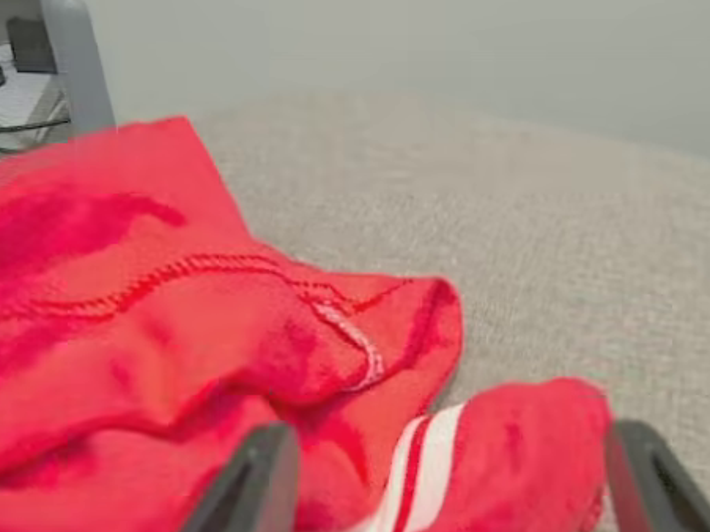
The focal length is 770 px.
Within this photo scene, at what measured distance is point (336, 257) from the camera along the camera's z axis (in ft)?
0.827

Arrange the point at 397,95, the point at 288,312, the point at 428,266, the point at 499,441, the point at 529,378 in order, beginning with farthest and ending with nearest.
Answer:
1. the point at 397,95
2. the point at 428,266
3. the point at 529,378
4. the point at 288,312
5. the point at 499,441

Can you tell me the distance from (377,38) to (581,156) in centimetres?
38.2

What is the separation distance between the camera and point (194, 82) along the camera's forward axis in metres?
0.768

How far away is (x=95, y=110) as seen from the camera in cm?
82.9

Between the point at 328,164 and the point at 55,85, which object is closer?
the point at 328,164

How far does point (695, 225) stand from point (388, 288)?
125 millimetres

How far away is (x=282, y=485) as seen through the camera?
0.095m

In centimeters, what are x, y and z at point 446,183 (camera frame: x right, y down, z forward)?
(3.4, -3.0, 29.2)

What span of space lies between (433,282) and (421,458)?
0.204 feet

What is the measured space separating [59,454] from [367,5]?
577 millimetres

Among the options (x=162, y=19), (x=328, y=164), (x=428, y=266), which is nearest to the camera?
(x=428, y=266)

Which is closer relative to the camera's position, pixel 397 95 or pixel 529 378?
pixel 529 378

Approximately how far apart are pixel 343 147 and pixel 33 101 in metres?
0.930

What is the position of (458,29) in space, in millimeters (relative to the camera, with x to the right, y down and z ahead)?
(82, -182, 628)

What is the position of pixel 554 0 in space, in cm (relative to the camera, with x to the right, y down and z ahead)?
(14.7, -19.3, 58.5)

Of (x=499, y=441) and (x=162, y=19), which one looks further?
(x=162, y=19)

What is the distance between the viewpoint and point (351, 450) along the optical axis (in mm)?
166

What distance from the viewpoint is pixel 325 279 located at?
0.679 ft

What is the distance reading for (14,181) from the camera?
180 mm

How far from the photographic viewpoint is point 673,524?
7.6cm

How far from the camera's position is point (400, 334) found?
0.642 ft

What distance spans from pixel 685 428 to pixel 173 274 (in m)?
0.127
